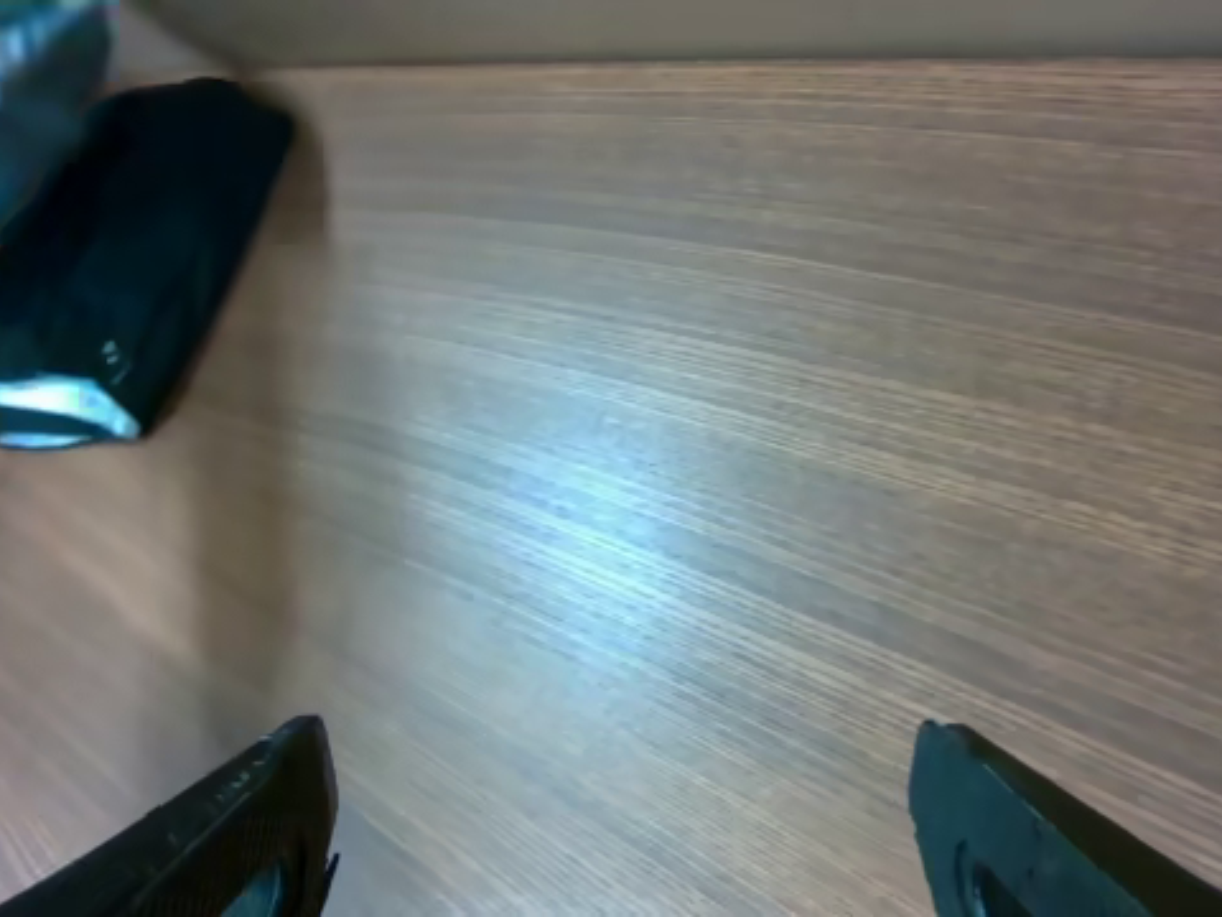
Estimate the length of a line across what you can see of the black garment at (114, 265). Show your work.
Actual size ≈ 29.4 cm
Edges: (16, 447), (215, 80)
Size in pixels = √((215 − 16)² + (447 − 80)²) = 417 px
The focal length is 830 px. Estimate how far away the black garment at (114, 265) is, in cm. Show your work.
Distance from the camera = focal length × actual size ÷ size in pixels = 830 × 29.4 ÷ 417 = 58.5 cm
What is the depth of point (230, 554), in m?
0.452
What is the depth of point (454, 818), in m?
0.331
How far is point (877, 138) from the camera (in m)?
0.339
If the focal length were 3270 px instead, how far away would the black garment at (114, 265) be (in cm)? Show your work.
Distance from the camera = focal length × actual size ÷ size in pixels = 3270 × 29.4 ÷ 417 = 230.5 cm
